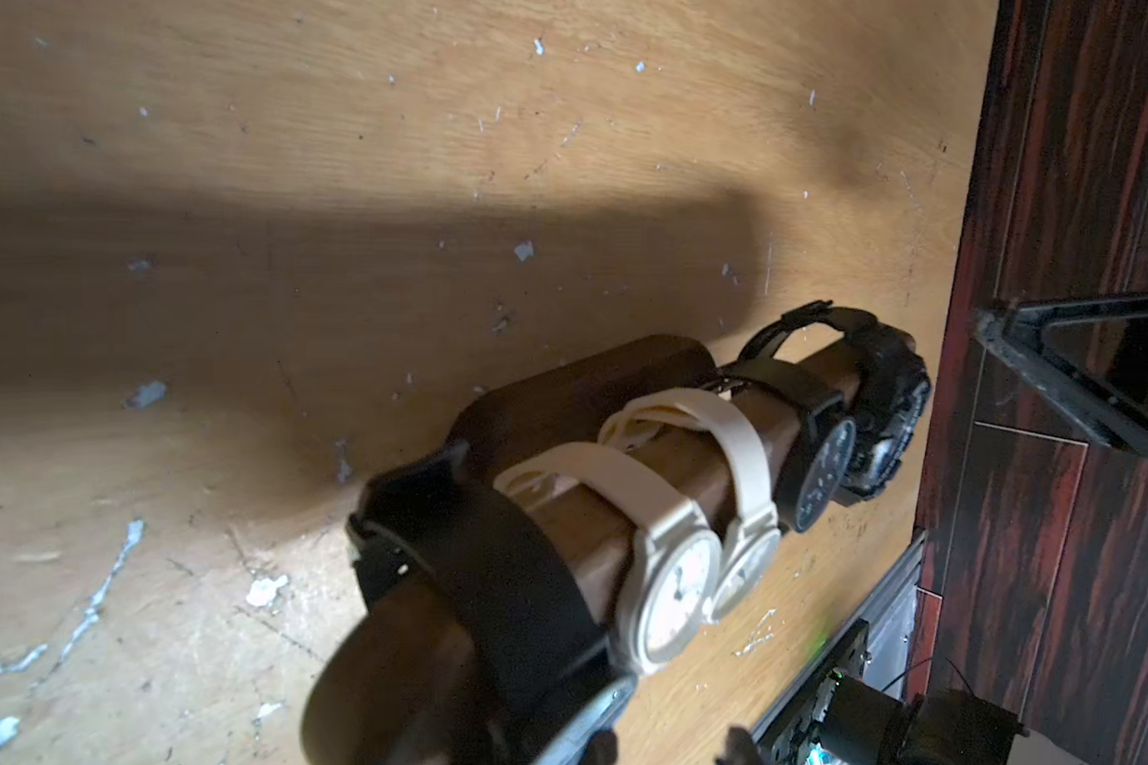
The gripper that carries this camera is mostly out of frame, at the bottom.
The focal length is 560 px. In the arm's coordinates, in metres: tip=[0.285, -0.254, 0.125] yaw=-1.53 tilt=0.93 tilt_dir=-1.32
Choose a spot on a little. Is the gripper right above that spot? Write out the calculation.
Little: at (672, 602)
Spot straight below the gripper: (592, 710)
Offset right in the image ~ 0.029 m
Offset up in the image ~ 0.006 m
Image right, in the arm's axes = (cos(yaw), sin(yaw)) = (cos(-1.53), sin(-1.53)) = (0.041, -0.999)
Image up, in the arm's axes = (-sin(yaw), cos(yaw)) = (0.999, 0.041)
Move = offset right * image right + offset up * image up = 0.029 * (0.041, -0.999) + 0.006 * (0.999, 0.041) = (0.007, -0.029) m
Goal = tip + move = (0.285, -0.254) + (0.007, -0.029) = (0.292, -0.283) m
Distance to move = sqrt(0.007**2 + (-0.029)**2) = 0.030 m
Lined up (within 0.02 m)? 0.030 >= 0.02, so no
